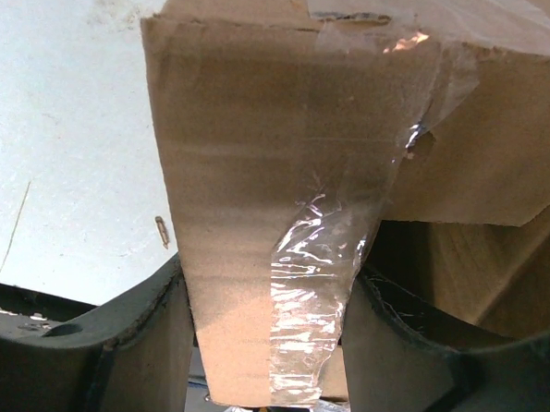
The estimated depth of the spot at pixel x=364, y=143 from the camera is 78mm.
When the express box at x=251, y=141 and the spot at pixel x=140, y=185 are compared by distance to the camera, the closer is the express box at x=251, y=141.
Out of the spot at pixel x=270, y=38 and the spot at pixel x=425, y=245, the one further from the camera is the spot at pixel x=425, y=245.
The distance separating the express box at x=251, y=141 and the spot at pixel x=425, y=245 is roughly 100mm.
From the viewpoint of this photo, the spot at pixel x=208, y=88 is 68mm away.
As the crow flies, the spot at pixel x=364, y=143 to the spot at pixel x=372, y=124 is 5mm.
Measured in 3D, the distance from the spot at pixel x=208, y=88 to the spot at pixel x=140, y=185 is 165mm.
